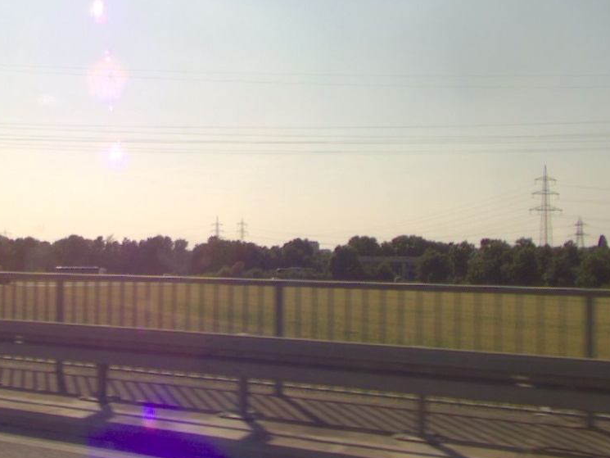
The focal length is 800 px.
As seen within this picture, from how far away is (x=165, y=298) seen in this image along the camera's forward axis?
24.9ft

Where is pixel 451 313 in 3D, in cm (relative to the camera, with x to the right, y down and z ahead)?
(111, 64, 679)

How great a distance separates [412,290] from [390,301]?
192 millimetres

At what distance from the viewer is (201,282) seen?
7.48 metres

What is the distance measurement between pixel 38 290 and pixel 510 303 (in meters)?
4.44

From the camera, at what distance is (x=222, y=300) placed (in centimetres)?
739

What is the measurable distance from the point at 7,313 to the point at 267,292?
298 centimetres

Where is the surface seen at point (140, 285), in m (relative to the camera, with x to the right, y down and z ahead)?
(-1.60, 0.54, 7.73)

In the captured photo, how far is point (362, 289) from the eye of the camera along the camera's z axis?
22.9 ft

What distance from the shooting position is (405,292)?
22.6 ft

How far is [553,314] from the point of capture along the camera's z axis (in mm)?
6519

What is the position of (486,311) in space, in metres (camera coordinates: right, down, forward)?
(1.32, 0.60, 6.56)

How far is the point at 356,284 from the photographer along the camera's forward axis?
7.09m

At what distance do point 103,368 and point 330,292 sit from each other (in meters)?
2.05

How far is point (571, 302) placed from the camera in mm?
6491

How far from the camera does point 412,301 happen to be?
6901 mm
